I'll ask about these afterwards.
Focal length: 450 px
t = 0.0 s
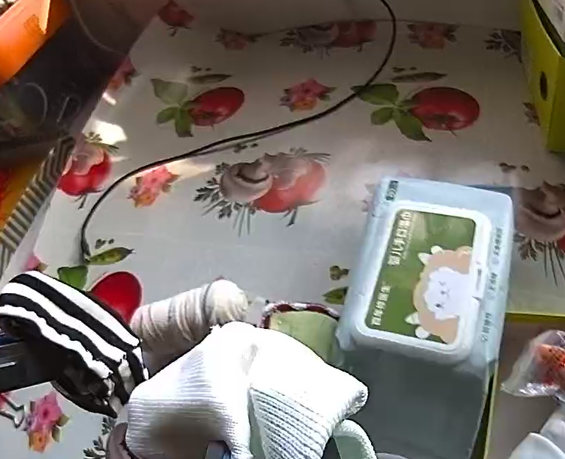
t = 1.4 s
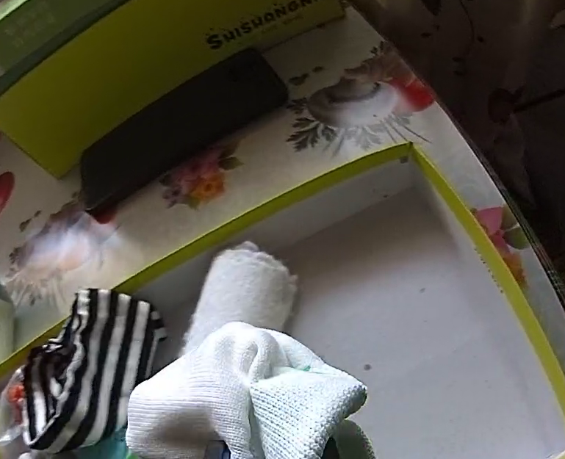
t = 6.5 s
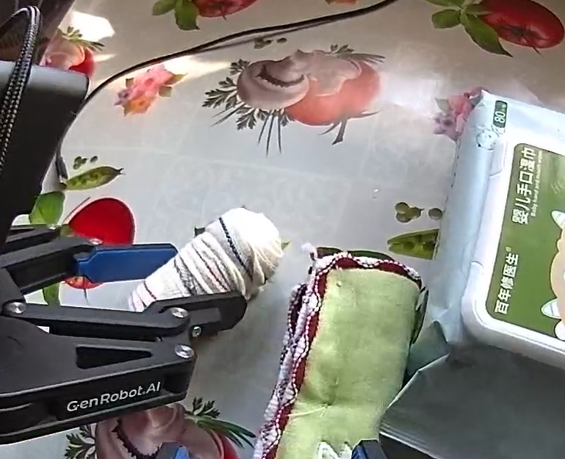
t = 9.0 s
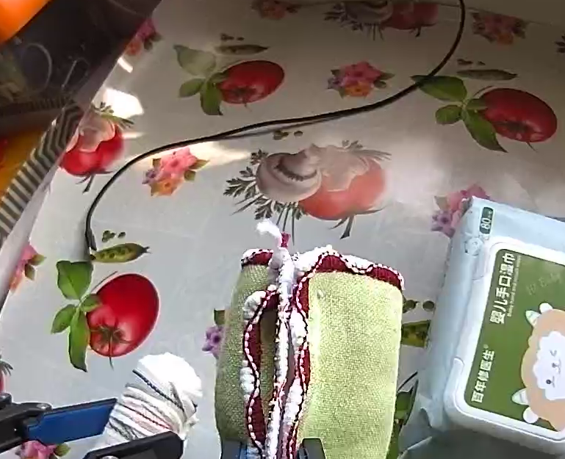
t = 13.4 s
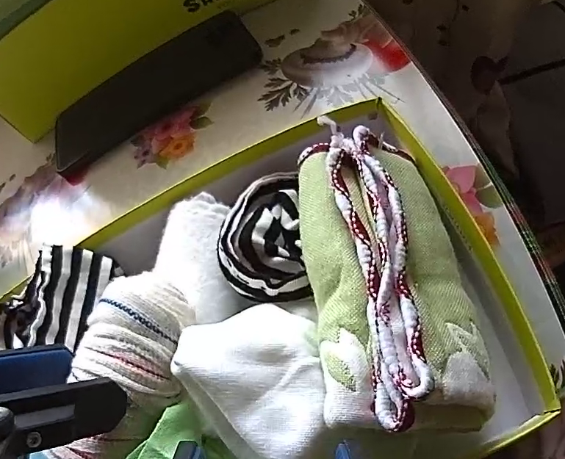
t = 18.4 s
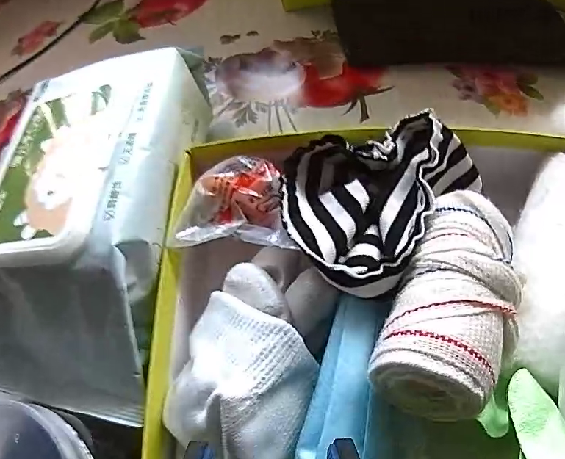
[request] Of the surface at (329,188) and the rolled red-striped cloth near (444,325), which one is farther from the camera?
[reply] surface at (329,188)
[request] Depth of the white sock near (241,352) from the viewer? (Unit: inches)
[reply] 5.3
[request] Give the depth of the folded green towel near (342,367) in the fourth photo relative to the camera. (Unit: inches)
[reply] 4.7
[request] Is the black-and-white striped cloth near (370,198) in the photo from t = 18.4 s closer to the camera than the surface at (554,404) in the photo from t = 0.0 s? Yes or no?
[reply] yes
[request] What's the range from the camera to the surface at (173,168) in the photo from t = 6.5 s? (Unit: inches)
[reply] 11.7
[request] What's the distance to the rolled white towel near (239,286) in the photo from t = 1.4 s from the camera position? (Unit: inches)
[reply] 7.8
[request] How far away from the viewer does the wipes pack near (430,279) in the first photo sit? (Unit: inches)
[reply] 8.9
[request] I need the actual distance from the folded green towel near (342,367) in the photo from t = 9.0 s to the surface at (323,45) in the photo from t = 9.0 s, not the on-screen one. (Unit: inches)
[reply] 15.5
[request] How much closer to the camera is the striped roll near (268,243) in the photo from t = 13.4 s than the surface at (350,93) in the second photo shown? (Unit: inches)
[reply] 4.1
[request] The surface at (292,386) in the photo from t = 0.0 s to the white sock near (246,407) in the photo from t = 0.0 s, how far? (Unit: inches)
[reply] 0.5
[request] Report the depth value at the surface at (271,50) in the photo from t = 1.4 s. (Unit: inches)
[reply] 13.4
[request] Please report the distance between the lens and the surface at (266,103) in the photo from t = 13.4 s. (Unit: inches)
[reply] 10.5
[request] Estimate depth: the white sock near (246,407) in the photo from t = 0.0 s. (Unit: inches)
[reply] 4.3
